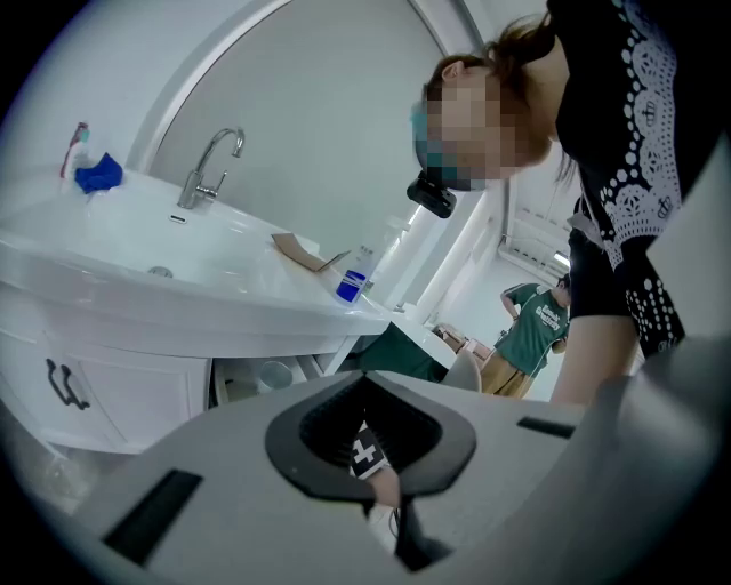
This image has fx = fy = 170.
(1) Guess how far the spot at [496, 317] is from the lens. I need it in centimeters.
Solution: 303.5 cm
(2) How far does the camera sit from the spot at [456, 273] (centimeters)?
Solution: 217.1 cm
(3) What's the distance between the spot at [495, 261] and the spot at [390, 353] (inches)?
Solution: 143.3 in
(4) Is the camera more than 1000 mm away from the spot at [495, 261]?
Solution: yes
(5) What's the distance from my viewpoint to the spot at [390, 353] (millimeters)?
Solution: 966 mm
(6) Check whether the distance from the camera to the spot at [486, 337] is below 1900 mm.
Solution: no
